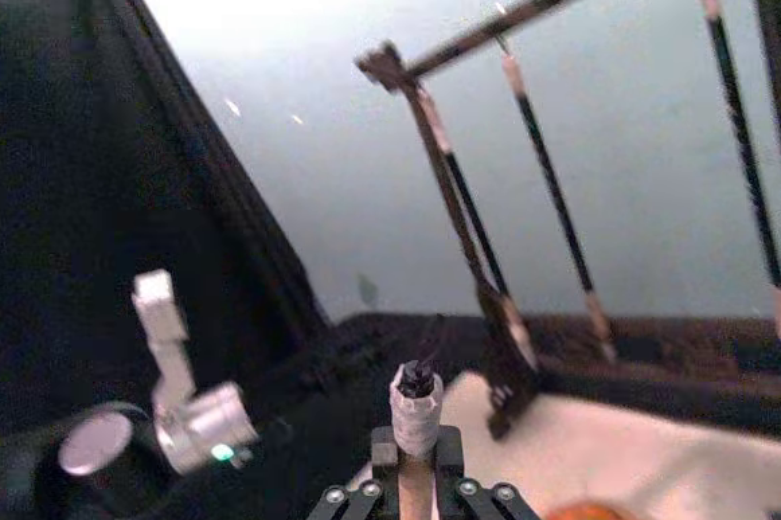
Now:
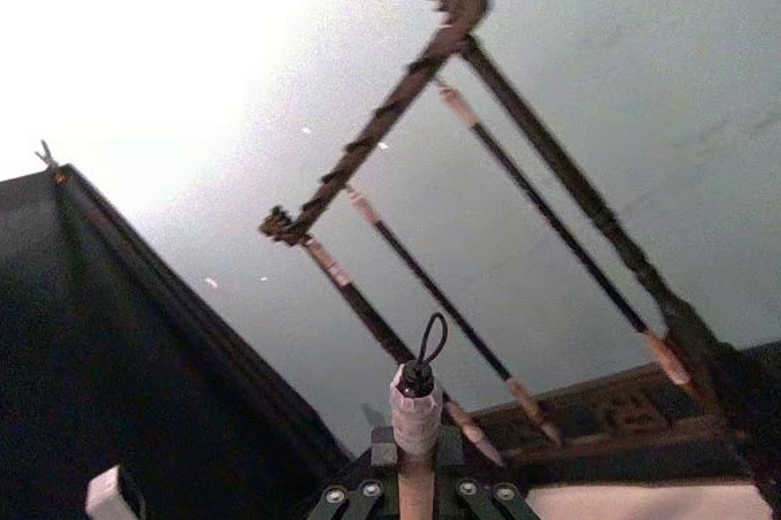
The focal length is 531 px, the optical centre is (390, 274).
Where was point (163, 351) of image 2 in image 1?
[167, 168]
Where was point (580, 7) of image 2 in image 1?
out of view
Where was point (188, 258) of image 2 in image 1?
[215, 77]
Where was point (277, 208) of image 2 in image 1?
[388, 44]
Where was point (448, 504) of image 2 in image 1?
on the gripper
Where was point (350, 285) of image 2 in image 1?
[450, 155]
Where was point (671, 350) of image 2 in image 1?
out of view
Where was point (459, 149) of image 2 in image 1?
[590, 42]
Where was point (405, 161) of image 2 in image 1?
[520, 38]
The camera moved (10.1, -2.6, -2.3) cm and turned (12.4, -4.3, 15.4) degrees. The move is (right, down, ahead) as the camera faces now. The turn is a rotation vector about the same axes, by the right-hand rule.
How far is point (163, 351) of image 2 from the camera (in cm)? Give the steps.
Match in image 1: (167, 168)
Lens distortion: small
Corrected for the turn = (167, 168) rotated by (-12.4, 4.3, -15.4) degrees = (210, 340)
Disparity in x = 210 - 163 = 47 px
Pixels from centre = 210 - 390 = -180 px
Depth = (focal length * move right - pixels from centre * move ahead) / disparity = (531 * 10.1 - (-180) * (-2.3)) / 47 = (5363.1 - 414) / 47 = 4949.1 / 47 = 105.3 cm
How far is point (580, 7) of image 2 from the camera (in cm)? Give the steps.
Match in image 1: out of view, so can't triangulate
Depth ≈ 38.8 cm
